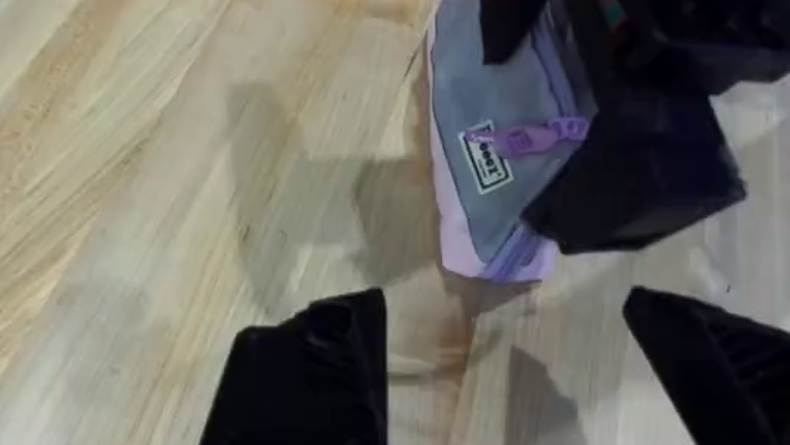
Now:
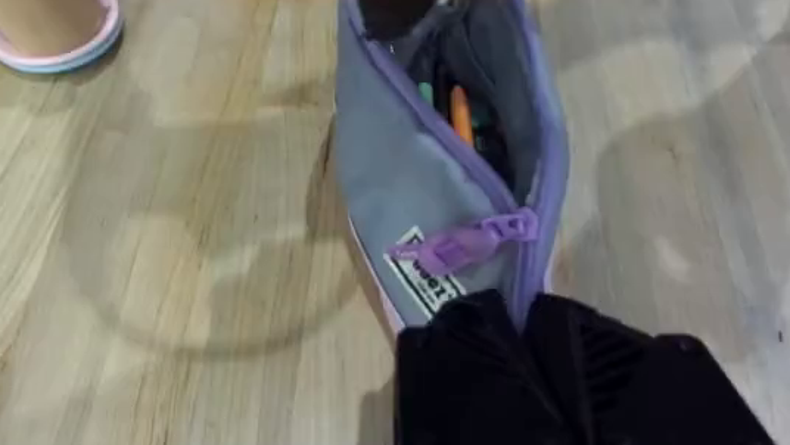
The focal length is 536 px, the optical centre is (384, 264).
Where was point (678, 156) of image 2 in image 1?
hidden
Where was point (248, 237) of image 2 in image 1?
[336, 110]
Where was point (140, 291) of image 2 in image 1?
[247, 126]
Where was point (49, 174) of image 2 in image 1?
[193, 24]
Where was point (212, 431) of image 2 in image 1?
[282, 235]
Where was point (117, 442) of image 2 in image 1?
[211, 224]
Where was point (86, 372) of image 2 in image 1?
[197, 171]
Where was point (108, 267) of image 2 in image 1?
[226, 103]
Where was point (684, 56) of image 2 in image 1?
hidden
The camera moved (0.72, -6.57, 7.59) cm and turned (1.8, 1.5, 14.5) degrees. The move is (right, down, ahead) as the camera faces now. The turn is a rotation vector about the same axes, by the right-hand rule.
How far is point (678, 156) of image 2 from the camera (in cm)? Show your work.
In image 1: hidden, so can't triangulate
Estimated depth ≈ 32.7 cm
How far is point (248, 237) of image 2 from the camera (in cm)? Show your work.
In image 1: (336, 110)
Lens distortion: small
Corrected for the turn = (336, 110) rotated by (-1.8, -1.5, -14.5) degrees = (288, 146)
Disparity in y = 146 − 237 = -91 px
Pixels from centre = 146 − 264 = -118 px
Depth = (focal length × move down − pixels from centre × move ahead) ÷ disparity = (536 × (-6.57) − (-118) × 7.59) ÷ (-91) = (-3521.52 − (-895.62)) ÷ (-91) = -2625.9 ÷ (-91) = 28.9 cm
